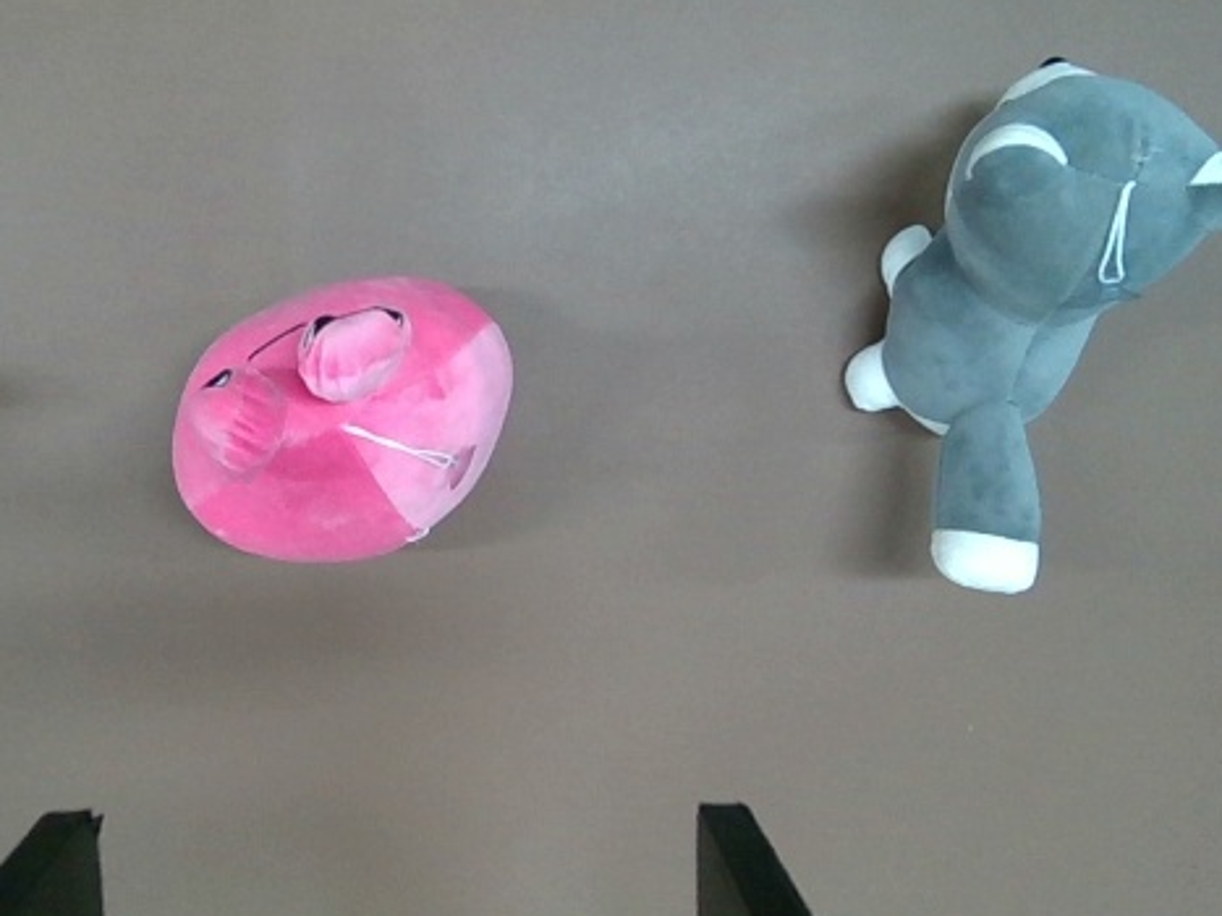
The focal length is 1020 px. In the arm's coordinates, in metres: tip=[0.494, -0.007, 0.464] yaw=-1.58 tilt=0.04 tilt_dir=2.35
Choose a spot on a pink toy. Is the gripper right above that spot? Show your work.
Pink toy: pixel (344, 420)
Going straight down, the gripper lands at: (458, 470)
Gap right in the image ≈ -0.051 m
Gap up in the image ≈ 0.032 m
Image right, in the arm's axes = (cos(yaw), sin(yaw)) = (cos(-1.58), sin(-1.58)) = (-0.009, -1.000)
Image up, in the arm's axes = (-sin(yaw), cos(yaw)) = (1.000, -0.009)
Move = gap right · image right + gap up · image up = -0.051 · (-0.009, -1.000) + 0.032 · (1.000, -0.009) = (0.032, 0.051) m
Target = tip + move = (0.494, -0.007) + (0.032, 0.051) = (0.526, 0.044) m
Distance to move = √(0.032² + 0.051²) = 0.060 m
Lined up (within 0.02 m)? 0.060 ≥ 0.02, so no
